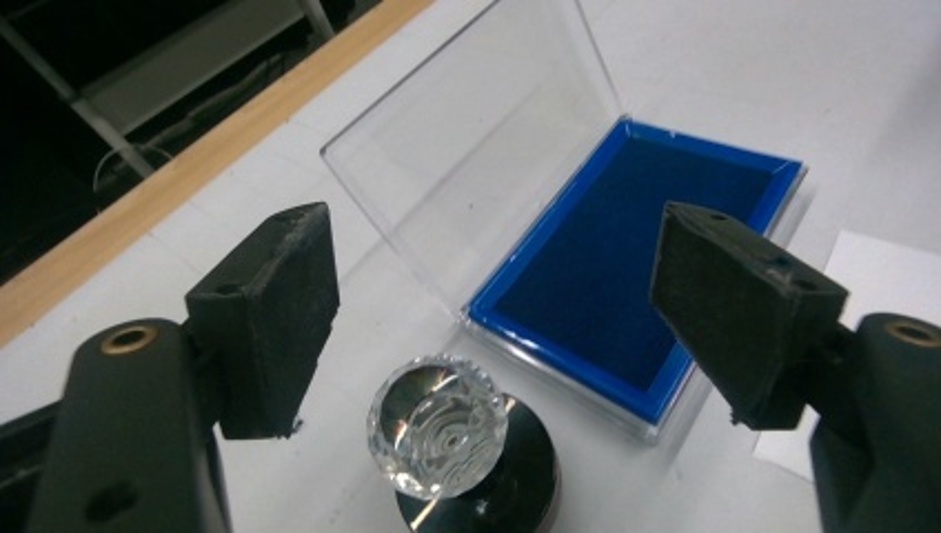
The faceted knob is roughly 3.2 centimetres across.
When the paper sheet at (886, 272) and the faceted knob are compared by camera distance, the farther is the paper sheet.
